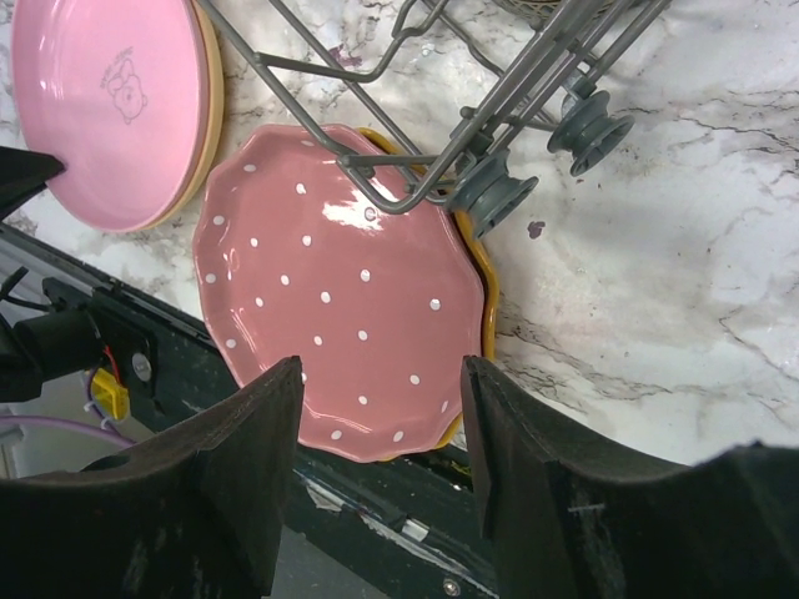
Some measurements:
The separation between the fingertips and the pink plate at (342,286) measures 5.4 in.
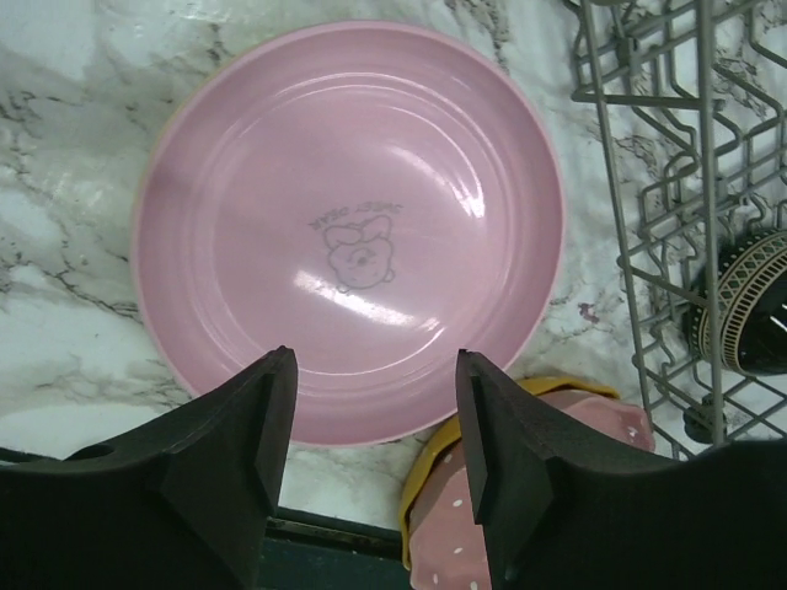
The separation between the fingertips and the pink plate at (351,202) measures 4.1 in.
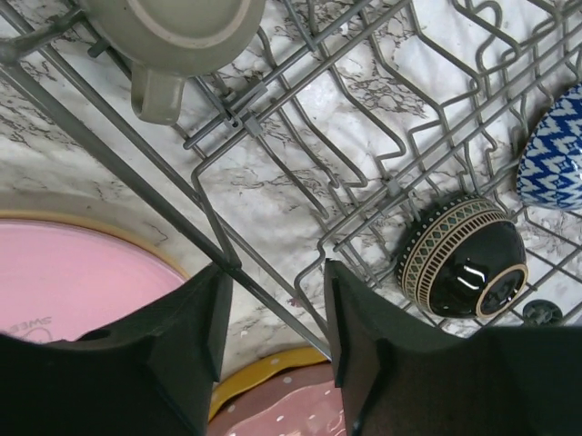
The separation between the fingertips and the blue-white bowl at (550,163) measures 10.1 in.
